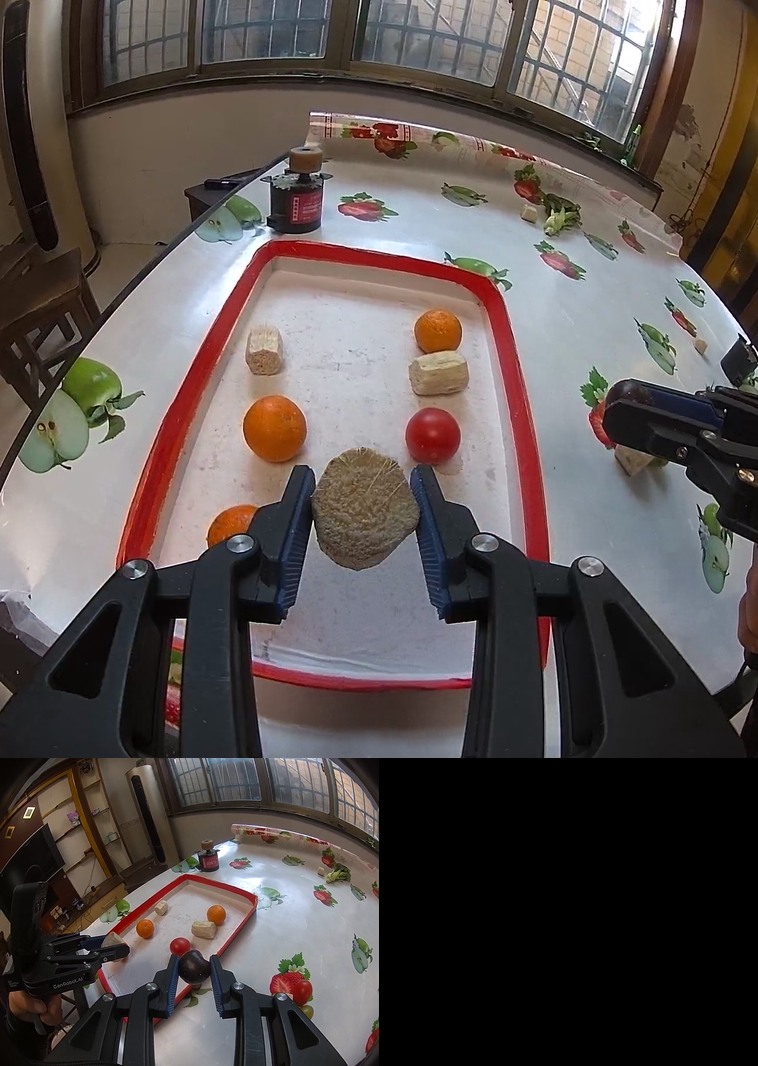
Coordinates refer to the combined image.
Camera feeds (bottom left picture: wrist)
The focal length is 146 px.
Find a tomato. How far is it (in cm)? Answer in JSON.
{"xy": [180, 945], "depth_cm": 21.8}
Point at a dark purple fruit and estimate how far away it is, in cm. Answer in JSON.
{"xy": [195, 966], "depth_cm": 11.2}
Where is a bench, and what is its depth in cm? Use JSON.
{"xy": [272, 928], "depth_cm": 23.2}
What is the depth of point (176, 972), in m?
0.104
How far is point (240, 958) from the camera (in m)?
0.211
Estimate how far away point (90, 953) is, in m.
0.128
